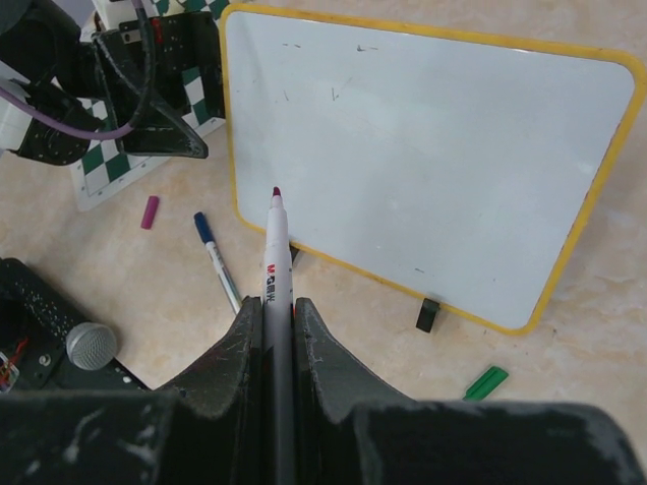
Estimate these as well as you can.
Input: Which object lies further away from the lens, the uncapped marker at <275, 254> or the point at <242, 386>?
Output: The uncapped marker at <275, 254>
Input: If I drew a straight line from the point at <242, 386> to the uncapped marker at <275, 254>, how long would it be, in mm?
Output: 78 mm
Input: Looking at this photo, is the point at <462, 182> or the point at <134, 59> farther from where the picture was taken?
Output: The point at <134, 59>
Input: What's the depth of the point at <396, 140> in this frame, in mm?
Output: 328 mm
Input: How far do you reckon the point at <638, 397> is from the point at <134, 59>, in mm?
Output: 483 mm
Input: Report the point-to-point distance between the point at <396, 140> and the point at <446, 245>. In mm, please.
Output: 90 mm
